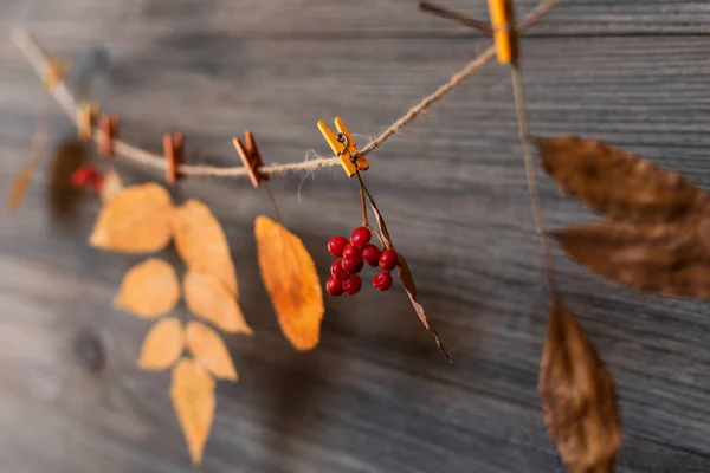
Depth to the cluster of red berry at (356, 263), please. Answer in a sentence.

The distance from the camera to the cluster of red berry at (356, 263) is 441 millimeters.

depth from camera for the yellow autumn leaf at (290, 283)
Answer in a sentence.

The camera sees the yellow autumn leaf at (290, 283) at a depth of 498 millimeters.

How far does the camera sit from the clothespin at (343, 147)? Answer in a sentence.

The clothespin at (343, 147) appears at a camera distance of 431 millimeters.

